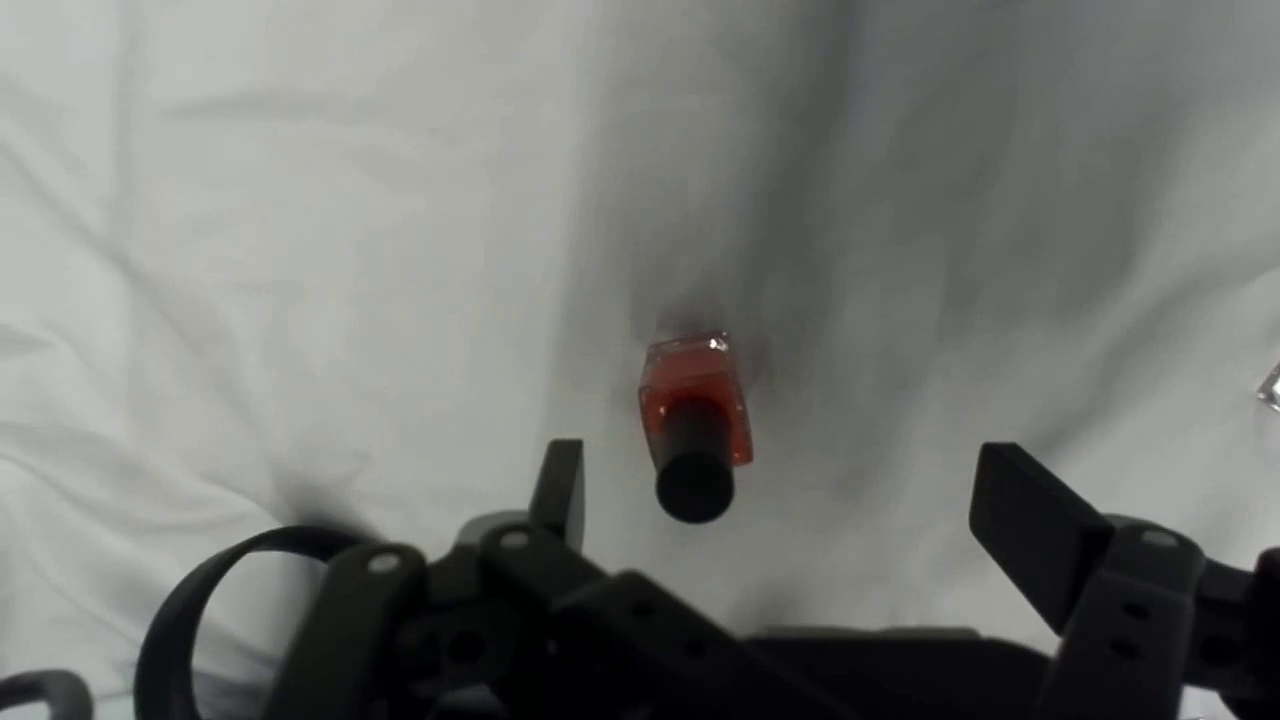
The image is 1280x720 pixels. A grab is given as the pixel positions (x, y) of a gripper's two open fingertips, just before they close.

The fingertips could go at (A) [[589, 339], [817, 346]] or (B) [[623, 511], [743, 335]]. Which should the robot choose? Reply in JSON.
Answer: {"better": "B", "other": "misses"}

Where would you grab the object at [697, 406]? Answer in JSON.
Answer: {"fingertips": [[613, 425], [781, 421]]}

